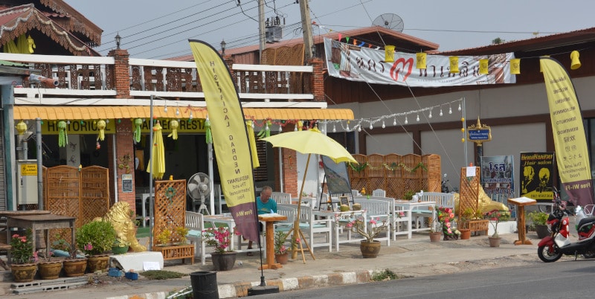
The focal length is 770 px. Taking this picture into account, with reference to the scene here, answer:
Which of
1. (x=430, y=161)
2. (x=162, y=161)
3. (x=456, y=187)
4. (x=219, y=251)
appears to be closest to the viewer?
(x=219, y=251)

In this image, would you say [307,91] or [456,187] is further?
[456,187]

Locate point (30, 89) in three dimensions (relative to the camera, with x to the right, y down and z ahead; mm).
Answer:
(-5881, -1320, 17078)

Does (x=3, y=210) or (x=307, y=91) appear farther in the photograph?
(x=307, y=91)

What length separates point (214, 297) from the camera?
1077 centimetres

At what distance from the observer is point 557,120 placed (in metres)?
16.4

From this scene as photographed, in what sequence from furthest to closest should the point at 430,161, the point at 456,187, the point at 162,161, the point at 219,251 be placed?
the point at 456,187 → the point at 430,161 → the point at 162,161 → the point at 219,251

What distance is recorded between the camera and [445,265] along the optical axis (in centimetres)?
1427

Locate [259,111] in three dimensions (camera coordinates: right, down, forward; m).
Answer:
(-0.98, -0.96, 19.81)

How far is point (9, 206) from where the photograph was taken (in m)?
14.2

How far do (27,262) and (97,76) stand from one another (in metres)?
7.00

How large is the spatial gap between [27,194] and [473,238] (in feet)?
31.9

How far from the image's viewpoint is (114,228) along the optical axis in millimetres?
13406

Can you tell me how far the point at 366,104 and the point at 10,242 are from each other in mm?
19697

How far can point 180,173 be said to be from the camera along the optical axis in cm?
2375

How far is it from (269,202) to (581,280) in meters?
6.18

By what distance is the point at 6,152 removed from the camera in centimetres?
1421

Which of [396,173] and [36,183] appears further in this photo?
[396,173]

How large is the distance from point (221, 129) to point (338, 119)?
32.9 ft

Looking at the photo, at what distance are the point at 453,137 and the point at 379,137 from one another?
3.75m

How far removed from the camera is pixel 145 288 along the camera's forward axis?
11773 millimetres

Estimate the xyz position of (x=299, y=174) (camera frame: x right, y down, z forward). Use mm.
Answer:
(52, 690, 21453)

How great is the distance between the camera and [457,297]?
32.4 feet
